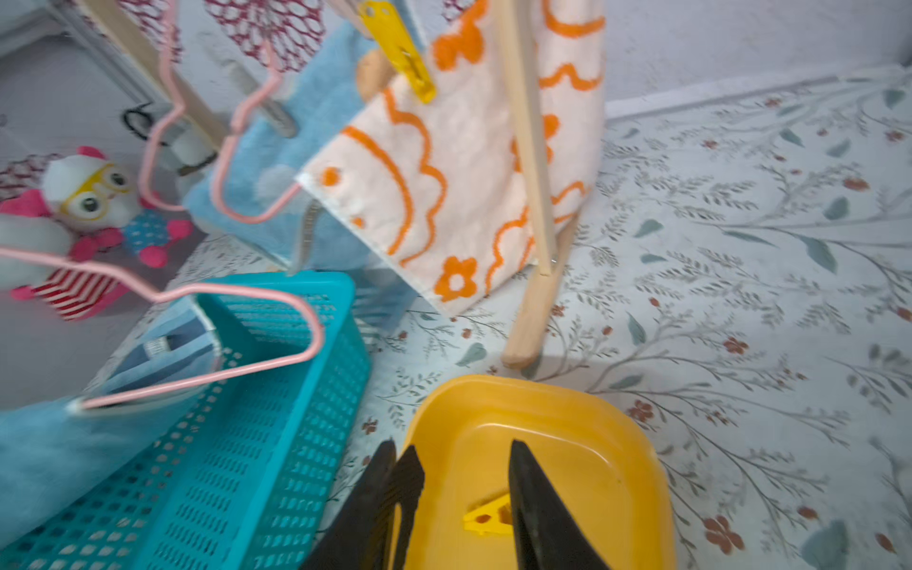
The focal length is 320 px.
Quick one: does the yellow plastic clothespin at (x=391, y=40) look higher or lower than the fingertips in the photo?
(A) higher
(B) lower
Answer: A
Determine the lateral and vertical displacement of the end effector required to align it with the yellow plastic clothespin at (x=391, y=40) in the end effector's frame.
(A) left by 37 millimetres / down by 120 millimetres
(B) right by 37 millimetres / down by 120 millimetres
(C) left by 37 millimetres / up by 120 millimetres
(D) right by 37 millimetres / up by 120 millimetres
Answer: C
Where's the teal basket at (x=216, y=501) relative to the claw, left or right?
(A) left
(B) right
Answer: A
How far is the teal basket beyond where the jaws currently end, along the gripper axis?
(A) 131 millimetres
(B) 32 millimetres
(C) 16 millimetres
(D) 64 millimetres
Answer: A
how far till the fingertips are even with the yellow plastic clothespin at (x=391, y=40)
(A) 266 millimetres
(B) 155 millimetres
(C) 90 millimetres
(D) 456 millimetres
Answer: B
